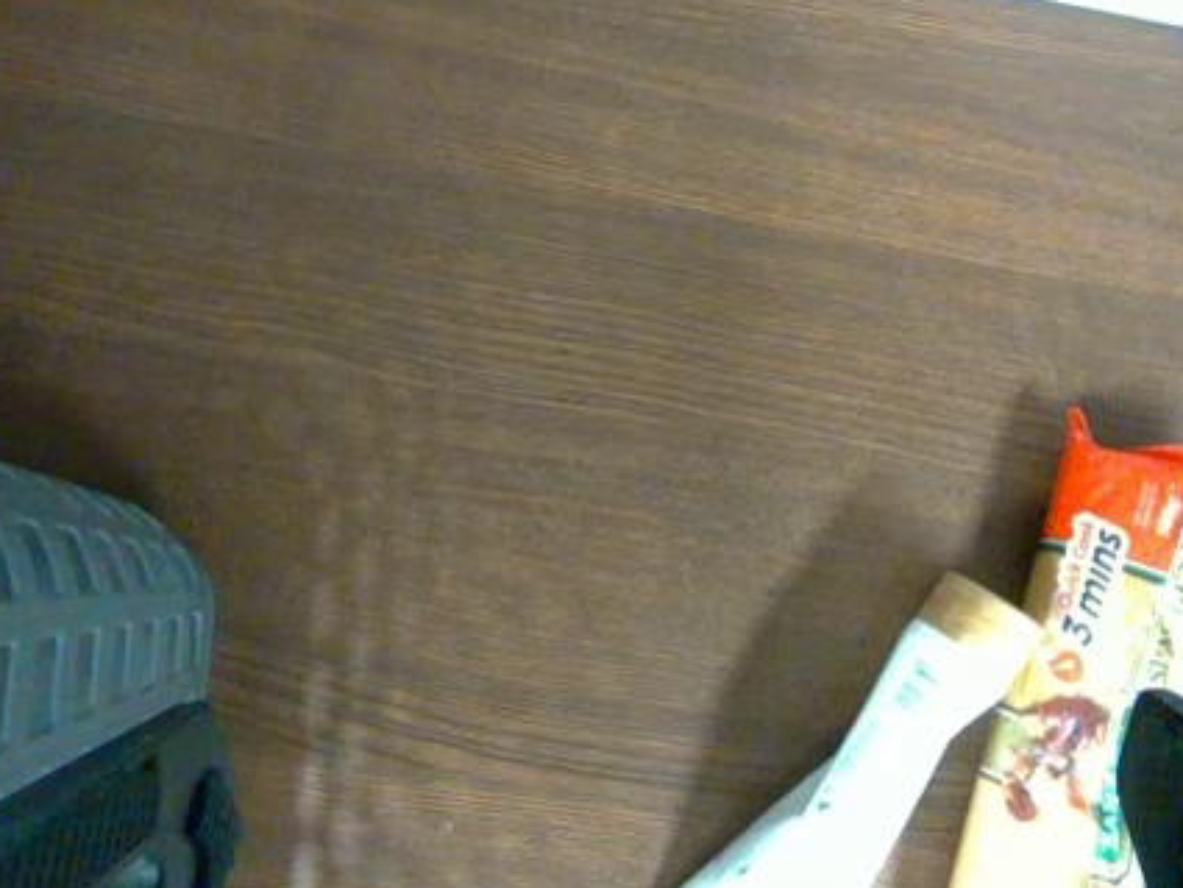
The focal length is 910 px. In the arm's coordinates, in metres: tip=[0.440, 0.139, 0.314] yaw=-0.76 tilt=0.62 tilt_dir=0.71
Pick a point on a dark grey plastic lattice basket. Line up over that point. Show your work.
Dark grey plastic lattice basket: pixel (1, 602)
Where the gripper would land: (625, 610)
Error right in the picture ≈ -0.170 m
Error up in the picture ≈ 0.007 m
Picture right, in the arm's axes = (cos(yaw), sin(yaw)) = (cos(-0.76), sin(-0.76)) = (0.725, -0.689)
Picture up, in the arm's axes = (-sin(yaw), cos(yaw)) = (0.689, 0.725)
Move = error right × picture right + error up × picture up = -0.170 × (0.725, -0.689) + 0.007 × (0.689, 0.725) = (-0.118, 0.122) m
Target = tip + move = (0.440, 0.139) + (-0.118, 0.122) = (0.322, 0.261) m
Length of the move = √((-0.118)² + 0.122²) = 0.170 m
Already lined up (within 0.02 m)? 0.170 ≥ 0.02, so no
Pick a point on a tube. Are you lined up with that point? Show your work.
Tube: pixel (794, 872)
Where the gripper would land: (625, 610)
Error right in the picture ≈ 0.078 m
Error up in the picture ≈ -0.114 m
Picture right, in the arm's axes = (cos(yaw), sin(yaw)) = (cos(-0.76), sin(-0.76)) = (0.725, -0.689)
Picture up, in the arm's axes = (-sin(yaw), cos(yaw)) = (0.689, 0.725)
Move = error right × picture right + error up × picture up = 0.078 × (0.725, -0.689) + (-0.114) × (0.689, 0.725) = (-0.022, -0.136) m
Target = tip + move = (0.440, 0.139) + (-0.022, -0.136) = (0.418, 0.003) m
Length of the move = √((-0.022)² + (-0.136)²) = 0.138 m
Lined up (within 0.02 m)? 0.138 ≥ 0.02, so no
